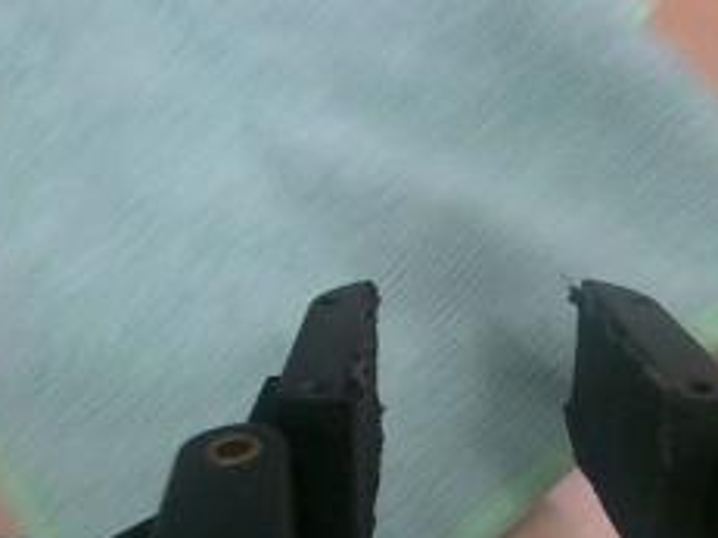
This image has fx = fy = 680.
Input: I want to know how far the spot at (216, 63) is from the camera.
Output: about 18.9 cm
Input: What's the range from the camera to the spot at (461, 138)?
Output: about 17.1 cm
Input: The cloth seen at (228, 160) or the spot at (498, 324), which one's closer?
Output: the spot at (498, 324)
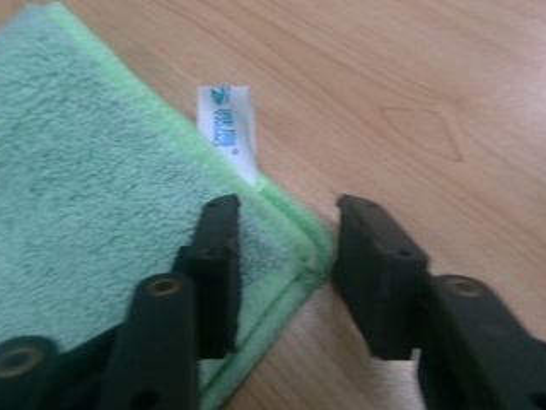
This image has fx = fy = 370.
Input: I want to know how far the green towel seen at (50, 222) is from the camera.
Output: about 8.8 cm
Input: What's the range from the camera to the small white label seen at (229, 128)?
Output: about 9.8 cm
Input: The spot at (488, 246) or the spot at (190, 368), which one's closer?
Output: the spot at (190, 368)
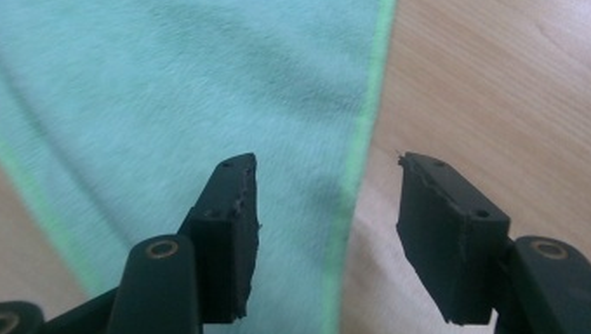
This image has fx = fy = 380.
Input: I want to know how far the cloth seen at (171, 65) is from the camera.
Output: about 16.1 cm
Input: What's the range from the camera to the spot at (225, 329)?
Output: about 11.5 cm
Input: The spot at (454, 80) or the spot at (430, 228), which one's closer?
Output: the spot at (430, 228)
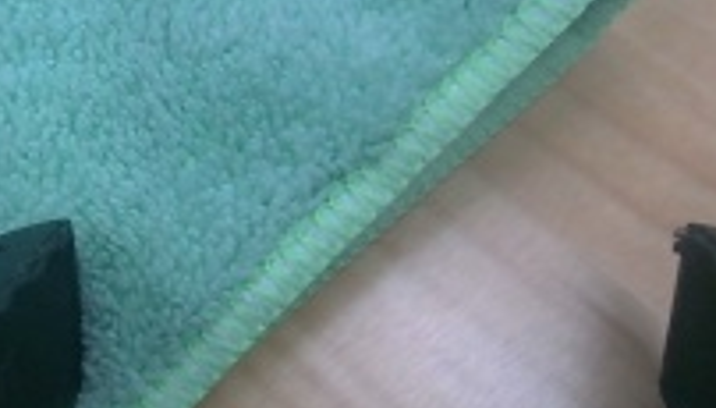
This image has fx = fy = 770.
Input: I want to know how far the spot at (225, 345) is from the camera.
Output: about 8.9 cm
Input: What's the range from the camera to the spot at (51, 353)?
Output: about 7.9 cm
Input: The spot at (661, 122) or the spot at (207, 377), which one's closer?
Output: the spot at (207, 377)
